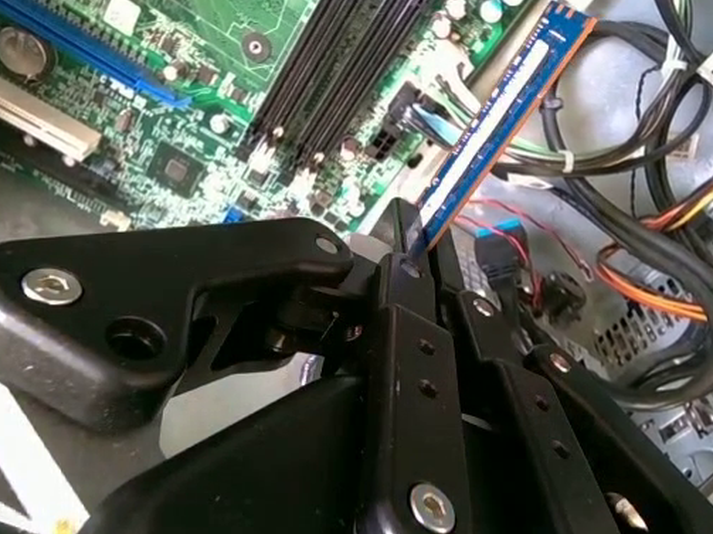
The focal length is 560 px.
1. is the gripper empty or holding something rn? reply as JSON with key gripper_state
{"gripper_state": "holding something"}
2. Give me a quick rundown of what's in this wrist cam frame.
A black gripper is holding a thin blue circuit stick with an orange edge, which looks like a RAM module. Behind it is a green motherboard with black slots, a blue slot and a coin cell battery. Bundles of black, red, orange and yellow cables run along the right side over a metal case.
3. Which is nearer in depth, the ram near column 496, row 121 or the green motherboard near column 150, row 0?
ram
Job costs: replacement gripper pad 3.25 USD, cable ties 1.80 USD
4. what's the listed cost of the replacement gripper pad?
The replacement gripper pad is listed at 3.25 USD.
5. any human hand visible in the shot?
No, there's no human hand in view.
